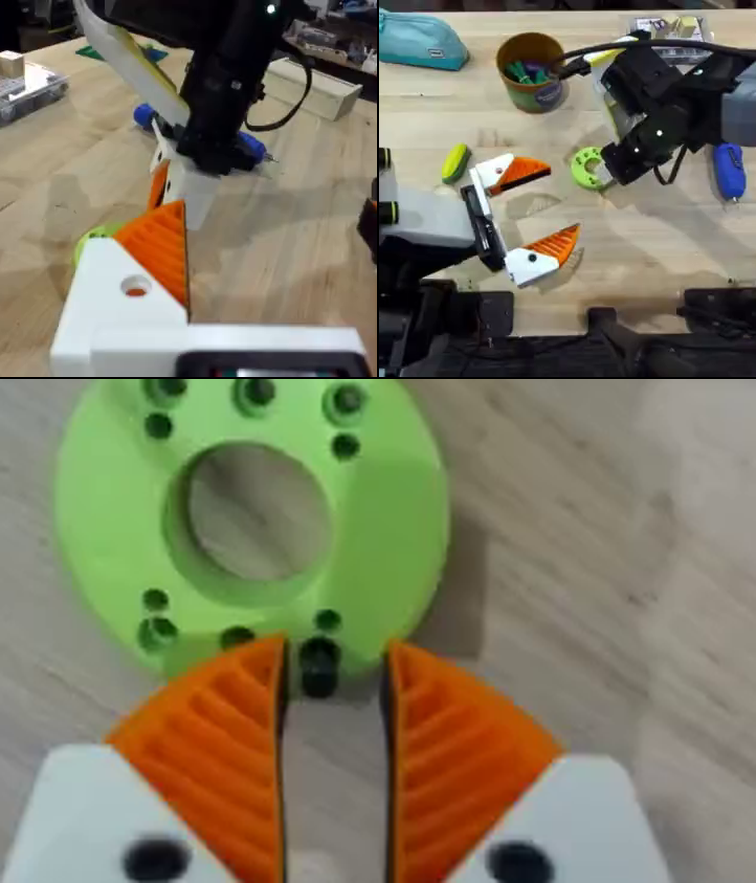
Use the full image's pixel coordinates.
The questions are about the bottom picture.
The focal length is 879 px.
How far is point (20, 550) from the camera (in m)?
0.220
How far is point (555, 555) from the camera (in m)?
0.215
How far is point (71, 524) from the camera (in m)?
0.198
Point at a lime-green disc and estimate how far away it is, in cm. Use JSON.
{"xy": [253, 480], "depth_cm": 21.0}
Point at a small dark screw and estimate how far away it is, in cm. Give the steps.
Location: (320, 668)
Opposite edges: (319, 637), (319, 696)
Span in pixels = 696 - 637 = 59 px
Real span ~ 1.4 cm
Distance = focal length * real span / span in pixels = 879 * 1.4 / 59 = 20.9 cm
